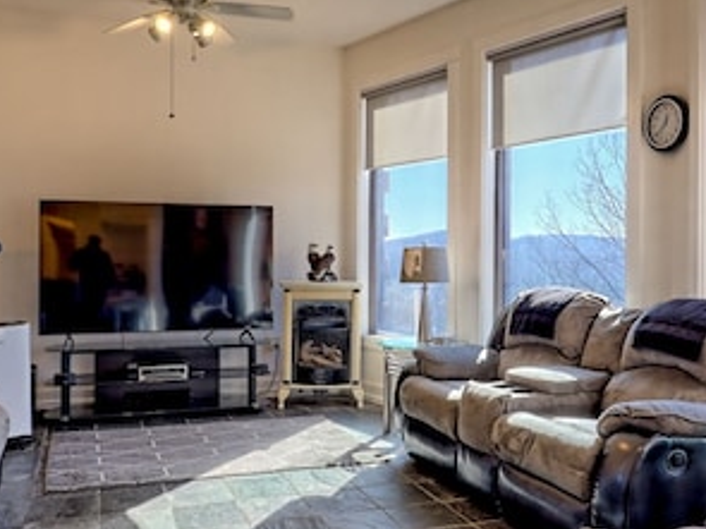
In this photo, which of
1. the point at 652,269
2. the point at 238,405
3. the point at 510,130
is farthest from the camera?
the point at 238,405

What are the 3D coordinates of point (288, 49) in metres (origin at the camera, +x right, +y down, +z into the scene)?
(-0.53, -1.80, 6.44)

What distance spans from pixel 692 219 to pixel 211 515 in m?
2.71

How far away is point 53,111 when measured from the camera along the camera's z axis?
19.3 ft

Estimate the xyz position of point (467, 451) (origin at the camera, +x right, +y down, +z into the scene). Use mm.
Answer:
(558, 899, 3612)

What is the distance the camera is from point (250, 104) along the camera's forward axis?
20.8 ft

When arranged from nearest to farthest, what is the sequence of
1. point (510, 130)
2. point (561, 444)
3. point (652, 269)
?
point (561, 444) → point (652, 269) → point (510, 130)

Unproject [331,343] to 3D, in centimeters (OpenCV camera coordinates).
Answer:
(-16, 62, 600)

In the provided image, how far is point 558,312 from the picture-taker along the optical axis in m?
3.96

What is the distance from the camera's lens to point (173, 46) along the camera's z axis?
5997 millimetres

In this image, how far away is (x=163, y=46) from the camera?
605 cm

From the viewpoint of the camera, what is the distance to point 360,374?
6.27 m

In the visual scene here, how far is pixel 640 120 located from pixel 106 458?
3.58 metres

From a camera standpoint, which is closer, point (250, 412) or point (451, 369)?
point (451, 369)

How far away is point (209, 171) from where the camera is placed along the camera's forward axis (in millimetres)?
6260

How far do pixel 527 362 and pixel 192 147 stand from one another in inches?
136

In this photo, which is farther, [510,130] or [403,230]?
[403,230]

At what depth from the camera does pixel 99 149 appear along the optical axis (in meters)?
5.99

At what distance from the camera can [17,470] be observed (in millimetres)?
4315

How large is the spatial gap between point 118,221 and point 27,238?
0.74 meters

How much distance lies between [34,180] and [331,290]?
2.35 metres

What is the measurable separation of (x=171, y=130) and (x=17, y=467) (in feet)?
9.39
